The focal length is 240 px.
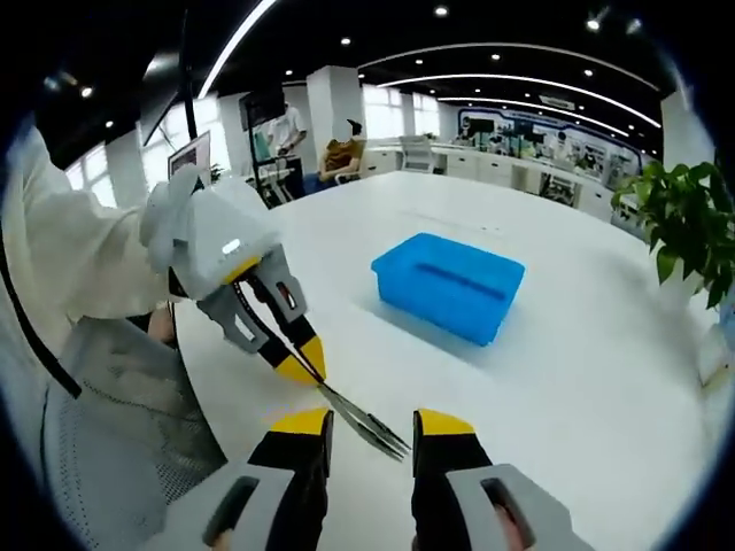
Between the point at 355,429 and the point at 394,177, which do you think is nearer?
the point at 355,429

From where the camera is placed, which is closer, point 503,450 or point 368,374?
point 503,450

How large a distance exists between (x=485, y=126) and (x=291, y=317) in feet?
17.430

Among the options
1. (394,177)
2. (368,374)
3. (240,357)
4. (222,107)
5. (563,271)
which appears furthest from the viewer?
(222,107)

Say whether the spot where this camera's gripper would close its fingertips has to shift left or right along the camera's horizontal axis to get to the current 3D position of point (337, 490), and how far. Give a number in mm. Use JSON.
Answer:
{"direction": "left", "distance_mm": 30}

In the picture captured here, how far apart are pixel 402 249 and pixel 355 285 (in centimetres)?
8.5

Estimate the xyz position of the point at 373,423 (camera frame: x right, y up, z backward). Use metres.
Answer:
(0.003, -0.114, -0.188)

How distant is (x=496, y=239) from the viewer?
17.59 inches

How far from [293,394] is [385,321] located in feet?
0.444

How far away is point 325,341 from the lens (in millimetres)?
271

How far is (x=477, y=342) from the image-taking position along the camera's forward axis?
242 mm

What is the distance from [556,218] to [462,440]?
0.768 metres

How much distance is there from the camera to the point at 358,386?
0.723 ft

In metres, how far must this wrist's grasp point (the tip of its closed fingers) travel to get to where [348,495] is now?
0.097

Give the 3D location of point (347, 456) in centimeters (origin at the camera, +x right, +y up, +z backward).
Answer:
(-1.9, -13.4, -16.4)

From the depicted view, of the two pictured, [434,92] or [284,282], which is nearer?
[284,282]

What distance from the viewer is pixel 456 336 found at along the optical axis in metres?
0.258

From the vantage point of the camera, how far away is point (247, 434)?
0.585ft

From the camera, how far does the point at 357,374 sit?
23.1cm

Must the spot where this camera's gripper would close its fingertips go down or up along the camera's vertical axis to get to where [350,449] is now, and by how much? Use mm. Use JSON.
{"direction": "down", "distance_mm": 69}

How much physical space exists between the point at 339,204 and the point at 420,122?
235.37 inches

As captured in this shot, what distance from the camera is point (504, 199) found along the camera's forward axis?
693 millimetres

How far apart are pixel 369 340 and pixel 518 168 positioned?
282.4cm

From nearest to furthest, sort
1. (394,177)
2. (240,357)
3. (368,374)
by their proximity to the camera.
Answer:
(368,374)
(240,357)
(394,177)

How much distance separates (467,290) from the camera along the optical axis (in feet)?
1.034

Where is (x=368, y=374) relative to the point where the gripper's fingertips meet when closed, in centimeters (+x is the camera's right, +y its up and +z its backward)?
(-0.7, -2.1, -10.5)

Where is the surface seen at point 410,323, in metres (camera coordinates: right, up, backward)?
(0.047, -0.038, -0.283)
